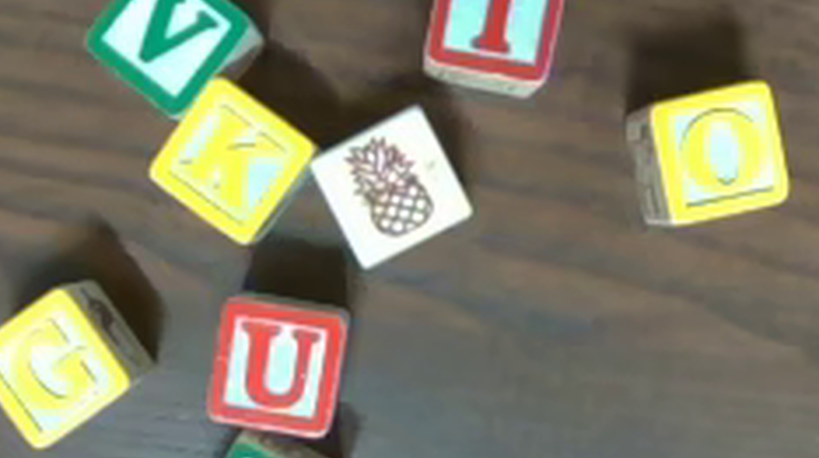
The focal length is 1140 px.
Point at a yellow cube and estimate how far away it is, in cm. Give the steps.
Pixel: (61, 361)
Endpoints: (25, 312), (97, 412)
Span in pixels = √((97 - 25)² + (412 - 312)²) = 123 px
Physical span ≈ 3.0 cm
Distance from the camera = focal length × physical span / span in pixels = 1140 × 3.0 / 123 = 27.8 cm
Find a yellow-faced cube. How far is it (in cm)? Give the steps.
Pixel: (232, 162)
Endpoints: (179, 122), (286, 202)
Span in pixels = √((286 - 179)² + (202 - 122)²) = 134 px
Physical span ≈ 3.2 cm
Distance from the camera = focal length × physical span / span in pixels = 1140 × 3.2 / 134 = 27.2 cm
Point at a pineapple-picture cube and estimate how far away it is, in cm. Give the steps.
Pixel: (386, 176)
Endpoints: (334, 216), (447, 160)
Span in pixels = √((447 - 334)² + (216 - 160)²) = 126 px
Physical span ≈ 3.0 cm
Distance from the camera = focal length × physical span / span in pixels = 1140 × 3.0 / 126 = 27.1 cm
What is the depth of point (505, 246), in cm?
30.6
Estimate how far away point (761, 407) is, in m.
0.308
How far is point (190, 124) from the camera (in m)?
0.274
